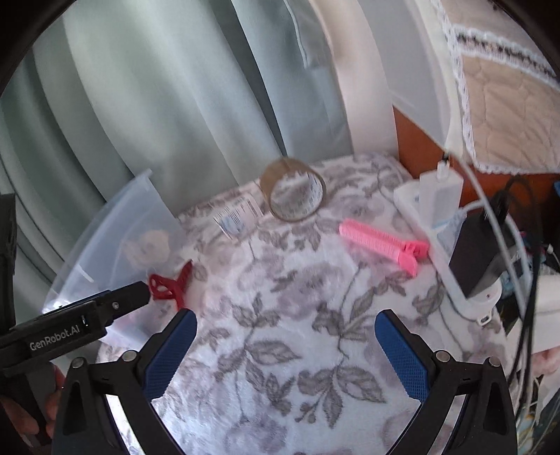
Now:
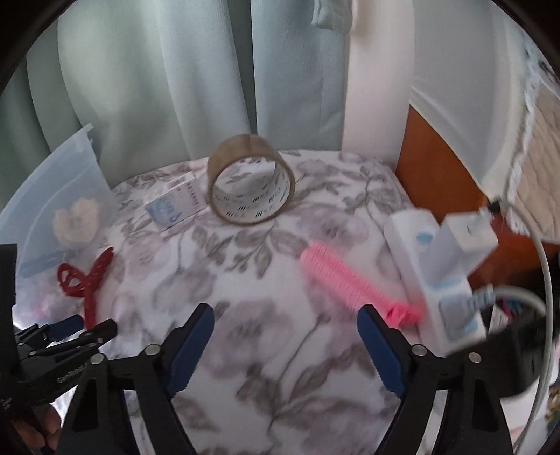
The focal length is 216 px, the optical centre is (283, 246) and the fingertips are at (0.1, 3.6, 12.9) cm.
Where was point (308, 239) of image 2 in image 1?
[342, 219]
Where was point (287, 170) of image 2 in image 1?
[318, 177]
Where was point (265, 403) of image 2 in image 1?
[333, 327]
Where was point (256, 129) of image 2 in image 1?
[286, 152]
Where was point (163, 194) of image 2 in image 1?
[230, 211]
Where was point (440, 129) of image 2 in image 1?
[413, 119]
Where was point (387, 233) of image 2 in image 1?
[396, 203]
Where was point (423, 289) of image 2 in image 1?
[425, 230]
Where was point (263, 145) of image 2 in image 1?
[296, 163]
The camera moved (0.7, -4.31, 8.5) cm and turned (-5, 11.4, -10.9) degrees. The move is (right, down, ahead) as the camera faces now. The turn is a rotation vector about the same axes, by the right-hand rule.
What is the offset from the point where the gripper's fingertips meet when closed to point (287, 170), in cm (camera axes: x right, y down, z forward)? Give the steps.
Match in image 1: (318, 177)
Lens distortion: small
Without the rotation = (318, 177) rotated by (5, -11.4, 10.9) degrees = (290, 161)
Shift in y = 161 - 170 = -9 px, too small to triangulate
Depth ~ 19.3 cm
Right of the camera ~ 0.4 cm
Down from the camera ~ -7.1 cm
Offset = (right, down, depth) - fingertips = (0.4, -7.1, 19.3) - (0.1, 3.6, 12.9) = (0.3, -10.7, 6.4) cm
If I closed now, would that point be between the fingertips? no
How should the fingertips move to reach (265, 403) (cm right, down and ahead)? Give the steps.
Match in image 1: (333, 327)
Lens distortion: too large to triangulate
Depth ~ 12.0 cm
Right of the camera ~ -1.2 cm
Down from the camera ~ 10.8 cm
Offset = (right, down, depth) - fingertips = (-1.2, 10.8, 12.0) - (0.1, 3.6, 12.9) = (-1.3, 7.2, -0.9) cm
If I closed now, would that point be between the fingertips? no
